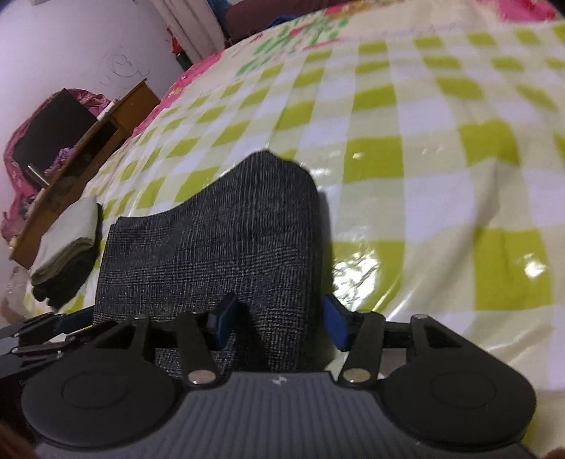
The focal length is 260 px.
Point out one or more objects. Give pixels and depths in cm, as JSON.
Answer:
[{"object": "wooden table", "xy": [88, 148], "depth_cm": 118.1}, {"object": "pants", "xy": [226, 240], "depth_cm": 16.6}]

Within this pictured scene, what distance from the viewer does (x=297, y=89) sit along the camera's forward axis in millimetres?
362

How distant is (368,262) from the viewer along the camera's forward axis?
161 millimetres

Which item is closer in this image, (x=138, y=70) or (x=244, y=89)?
(x=244, y=89)

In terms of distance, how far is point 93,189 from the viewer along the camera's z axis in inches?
28.40

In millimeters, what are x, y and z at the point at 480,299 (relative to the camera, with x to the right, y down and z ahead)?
(110, 34, 109)

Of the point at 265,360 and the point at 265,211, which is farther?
the point at 265,211

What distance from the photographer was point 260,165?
18.3cm

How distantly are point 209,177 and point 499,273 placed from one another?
313mm

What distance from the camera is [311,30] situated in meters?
0.589

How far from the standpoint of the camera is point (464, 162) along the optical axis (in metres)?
0.161

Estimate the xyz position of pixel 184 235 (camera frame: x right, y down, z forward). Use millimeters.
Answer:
(-69, -2, 184)

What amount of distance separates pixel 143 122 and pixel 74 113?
2.985 ft

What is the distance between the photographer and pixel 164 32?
1.740 meters

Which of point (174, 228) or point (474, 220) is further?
point (174, 228)

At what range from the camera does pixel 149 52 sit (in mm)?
1694

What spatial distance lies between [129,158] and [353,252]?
63.5 centimetres

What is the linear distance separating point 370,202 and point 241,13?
2.287 m
